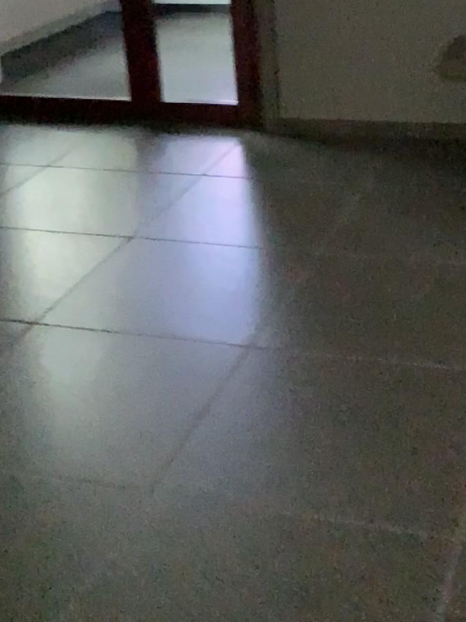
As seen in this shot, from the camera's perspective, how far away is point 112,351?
3.05m

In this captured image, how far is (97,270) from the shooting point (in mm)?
3570

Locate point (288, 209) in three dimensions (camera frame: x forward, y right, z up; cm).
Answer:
(393, 21, 37)

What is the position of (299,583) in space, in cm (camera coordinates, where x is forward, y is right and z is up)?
(212, 13, -52)

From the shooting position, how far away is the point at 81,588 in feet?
7.11

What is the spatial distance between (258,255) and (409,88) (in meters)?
1.37

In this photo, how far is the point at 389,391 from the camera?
2737 mm

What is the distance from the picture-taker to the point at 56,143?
487 cm

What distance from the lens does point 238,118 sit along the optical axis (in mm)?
4918

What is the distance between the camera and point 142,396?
281cm

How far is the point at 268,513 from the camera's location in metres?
2.34

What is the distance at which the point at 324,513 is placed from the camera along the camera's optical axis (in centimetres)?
232

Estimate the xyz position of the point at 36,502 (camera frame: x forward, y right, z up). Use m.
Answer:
(2.44, -0.43, -0.42)
